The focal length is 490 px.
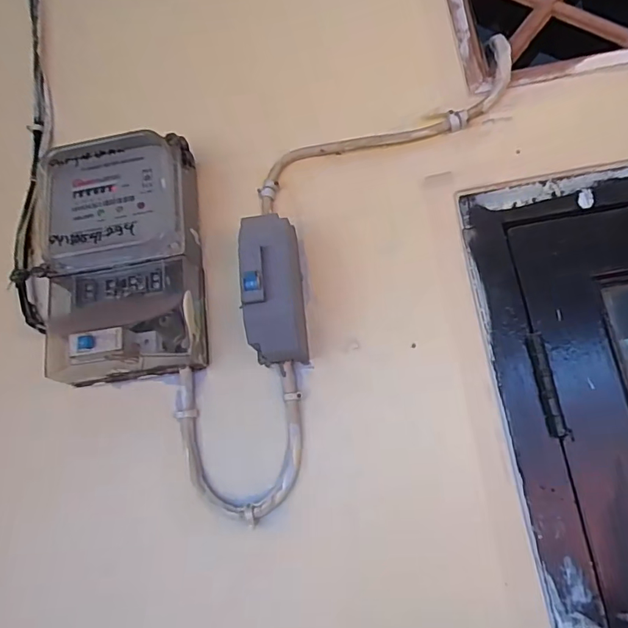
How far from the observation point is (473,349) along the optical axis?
16.11 inches

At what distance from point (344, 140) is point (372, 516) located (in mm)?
339

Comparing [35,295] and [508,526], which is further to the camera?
[35,295]

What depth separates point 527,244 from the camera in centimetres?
42.9

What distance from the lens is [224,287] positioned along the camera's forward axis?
454 millimetres

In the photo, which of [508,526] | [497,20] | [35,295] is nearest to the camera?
[508,526]

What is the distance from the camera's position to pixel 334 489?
39.4 centimetres

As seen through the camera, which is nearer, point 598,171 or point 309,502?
point 309,502

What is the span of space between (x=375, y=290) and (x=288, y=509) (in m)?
0.200

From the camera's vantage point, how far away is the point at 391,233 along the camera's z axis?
0.448 m

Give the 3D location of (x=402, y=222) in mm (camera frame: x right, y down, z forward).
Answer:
(81, -83, 446)

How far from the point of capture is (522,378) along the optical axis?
1.305 feet

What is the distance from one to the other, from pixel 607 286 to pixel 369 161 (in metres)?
0.236

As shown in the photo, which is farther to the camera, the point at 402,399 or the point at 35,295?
the point at 35,295

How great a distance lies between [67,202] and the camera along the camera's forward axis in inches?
17.37

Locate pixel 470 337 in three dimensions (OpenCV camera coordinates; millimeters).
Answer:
(132, 20, 412)

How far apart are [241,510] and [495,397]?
22.4cm

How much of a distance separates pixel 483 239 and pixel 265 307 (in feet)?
0.681

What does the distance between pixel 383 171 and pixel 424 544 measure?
32.5 centimetres

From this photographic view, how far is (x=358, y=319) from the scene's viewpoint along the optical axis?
0.432 metres

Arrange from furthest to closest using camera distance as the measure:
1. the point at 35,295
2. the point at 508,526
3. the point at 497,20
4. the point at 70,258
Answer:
the point at 497,20 > the point at 35,295 > the point at 70,258 > the point at 508,526

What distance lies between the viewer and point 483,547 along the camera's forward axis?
0.375 m

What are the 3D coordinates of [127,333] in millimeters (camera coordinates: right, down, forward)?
(-147, 15, 384)
